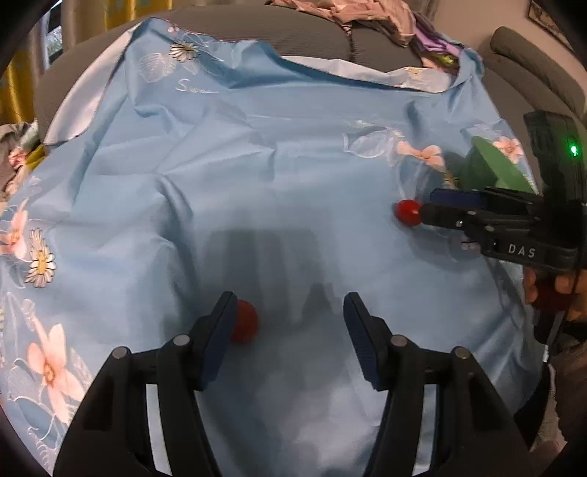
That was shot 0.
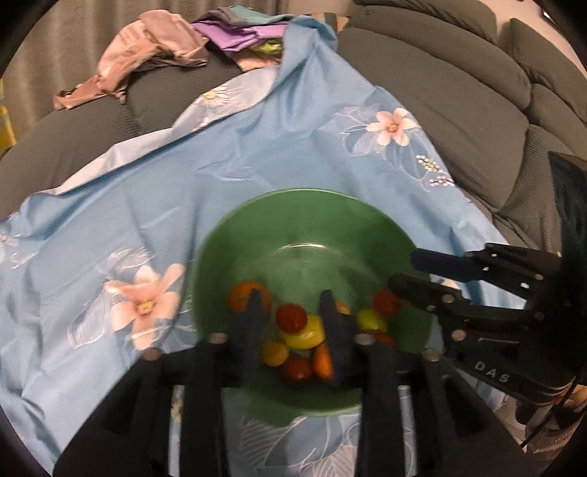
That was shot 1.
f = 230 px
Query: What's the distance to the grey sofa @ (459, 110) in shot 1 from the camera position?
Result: It's 39.0 cm away.
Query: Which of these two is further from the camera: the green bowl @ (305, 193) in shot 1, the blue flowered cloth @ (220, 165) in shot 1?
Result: That would be the blue flowered cloth.
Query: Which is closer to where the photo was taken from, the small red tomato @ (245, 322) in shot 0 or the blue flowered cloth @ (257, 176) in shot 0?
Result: The small red tomato is closer to the camera.
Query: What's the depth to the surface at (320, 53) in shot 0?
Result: Close to 37.6 cm.
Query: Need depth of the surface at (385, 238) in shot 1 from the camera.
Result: That's 22.2 cm.
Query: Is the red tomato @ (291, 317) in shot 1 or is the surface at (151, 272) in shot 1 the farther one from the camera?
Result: Farther: the surface at (151, 272) in shot 1
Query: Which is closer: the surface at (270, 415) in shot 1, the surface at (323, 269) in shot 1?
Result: Closer: the surface at (270, 415) in shot 1
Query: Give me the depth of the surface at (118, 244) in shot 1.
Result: 24.6 cm from the camera.
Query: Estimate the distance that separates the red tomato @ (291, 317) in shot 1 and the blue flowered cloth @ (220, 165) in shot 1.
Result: Straight line: 27.1 cm.
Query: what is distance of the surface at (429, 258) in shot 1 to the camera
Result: Close to 14.7 cm.
